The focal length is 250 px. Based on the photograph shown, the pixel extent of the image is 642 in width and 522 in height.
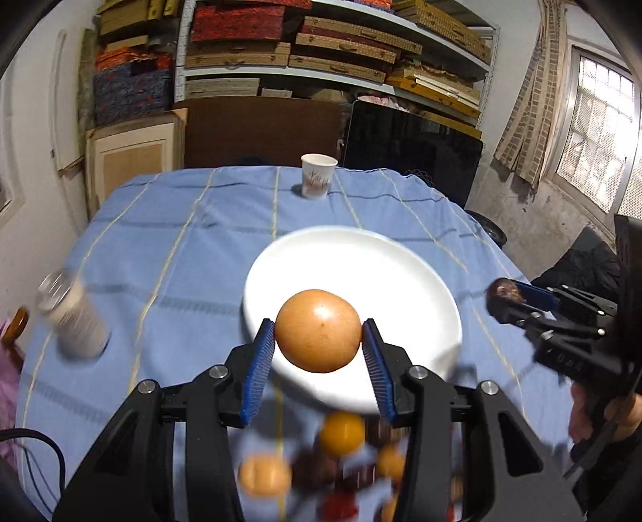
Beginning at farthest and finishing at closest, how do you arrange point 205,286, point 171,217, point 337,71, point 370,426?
point 337,71 > point 171,217 > point 205,286 > point 370,426

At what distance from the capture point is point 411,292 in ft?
1.064

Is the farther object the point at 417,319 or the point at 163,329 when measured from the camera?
the point at 417,319

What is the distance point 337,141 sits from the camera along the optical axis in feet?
4.066

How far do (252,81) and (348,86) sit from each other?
0.533 metres

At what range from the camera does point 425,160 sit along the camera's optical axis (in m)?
1.314

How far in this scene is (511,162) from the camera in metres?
1.076

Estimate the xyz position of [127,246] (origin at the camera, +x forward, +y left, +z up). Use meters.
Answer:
(0.307, 0.301, 0.029)

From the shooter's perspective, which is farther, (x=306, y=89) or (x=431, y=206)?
(x=306, y=89)

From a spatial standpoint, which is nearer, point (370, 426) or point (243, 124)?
point (370, 426)

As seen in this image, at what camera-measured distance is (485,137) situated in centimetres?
129.8

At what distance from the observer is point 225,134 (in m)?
1.078

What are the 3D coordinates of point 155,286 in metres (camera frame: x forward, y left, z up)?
(0.271, 0.211, -0.028)

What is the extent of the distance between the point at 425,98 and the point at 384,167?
0.547 m

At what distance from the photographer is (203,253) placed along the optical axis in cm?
33.3

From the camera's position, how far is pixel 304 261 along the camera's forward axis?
33.0cm

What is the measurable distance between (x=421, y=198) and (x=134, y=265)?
0.658 m

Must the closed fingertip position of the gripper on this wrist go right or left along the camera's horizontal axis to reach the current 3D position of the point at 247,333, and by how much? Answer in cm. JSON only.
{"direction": "left", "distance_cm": 7.5}

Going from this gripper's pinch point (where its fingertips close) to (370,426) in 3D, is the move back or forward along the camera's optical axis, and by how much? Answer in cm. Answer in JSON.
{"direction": "forward", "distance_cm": 5.0}

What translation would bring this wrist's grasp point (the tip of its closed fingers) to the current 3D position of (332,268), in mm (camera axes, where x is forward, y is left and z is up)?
(208, -21, 30)

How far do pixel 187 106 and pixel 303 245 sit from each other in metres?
1.181

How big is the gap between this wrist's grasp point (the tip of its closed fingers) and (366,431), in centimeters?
13.0

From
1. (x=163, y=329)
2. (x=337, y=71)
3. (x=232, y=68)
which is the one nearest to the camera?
(x=163, y=329)

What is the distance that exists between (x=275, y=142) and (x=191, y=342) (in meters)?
1.187

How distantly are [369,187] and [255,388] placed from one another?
589 mm

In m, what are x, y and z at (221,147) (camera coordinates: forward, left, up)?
(1.108, 0.497, 0.607)

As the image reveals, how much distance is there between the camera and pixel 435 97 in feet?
3.603
